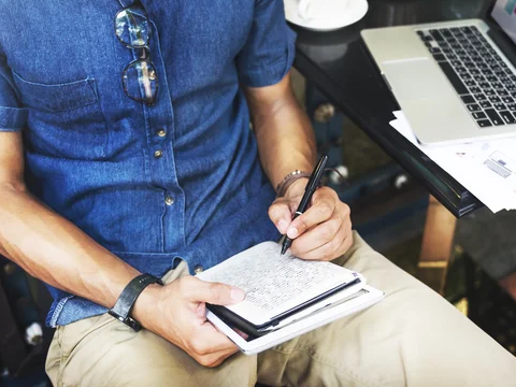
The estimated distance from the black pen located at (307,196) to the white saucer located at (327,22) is 0.38 m.
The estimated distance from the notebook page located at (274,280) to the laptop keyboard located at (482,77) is 0.46 m.
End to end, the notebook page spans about 0.20 m.
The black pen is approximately 0.01 m in width.
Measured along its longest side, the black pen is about 0.15 m.
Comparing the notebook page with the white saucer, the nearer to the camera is the notebook page.
